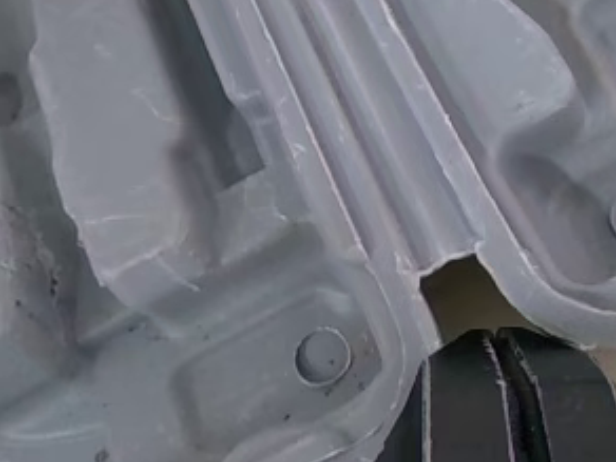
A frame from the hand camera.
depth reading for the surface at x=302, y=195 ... 101 millimeters.
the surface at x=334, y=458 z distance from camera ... 90 millimeters.
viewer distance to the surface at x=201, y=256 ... 111 millimeters.
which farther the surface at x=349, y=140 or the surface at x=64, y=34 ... The surface at x=64, y=34.
